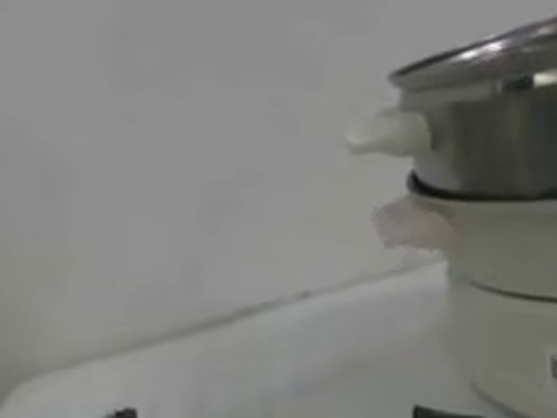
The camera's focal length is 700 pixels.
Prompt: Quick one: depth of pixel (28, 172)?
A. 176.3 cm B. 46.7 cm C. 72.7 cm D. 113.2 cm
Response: C.

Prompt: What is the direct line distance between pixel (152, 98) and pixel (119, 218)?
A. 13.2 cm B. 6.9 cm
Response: A.

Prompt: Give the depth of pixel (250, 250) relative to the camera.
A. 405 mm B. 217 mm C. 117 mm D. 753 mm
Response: D.

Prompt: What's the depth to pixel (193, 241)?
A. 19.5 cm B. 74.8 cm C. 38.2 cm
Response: B.

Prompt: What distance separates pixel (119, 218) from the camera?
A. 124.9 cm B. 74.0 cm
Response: B.

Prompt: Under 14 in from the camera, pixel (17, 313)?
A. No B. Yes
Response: A.

